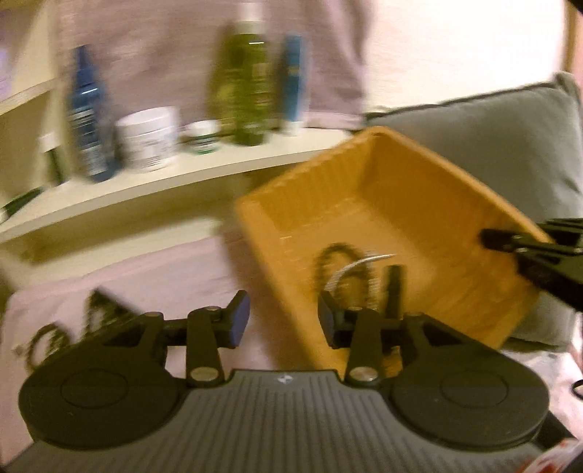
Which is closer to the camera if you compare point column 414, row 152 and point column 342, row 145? point column 414, row 152
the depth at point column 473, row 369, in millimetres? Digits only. 52
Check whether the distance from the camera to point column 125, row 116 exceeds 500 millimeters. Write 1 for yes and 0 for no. 0
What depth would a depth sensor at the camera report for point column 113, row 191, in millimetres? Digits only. 229
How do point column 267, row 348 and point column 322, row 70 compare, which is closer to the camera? point column 267, row 348
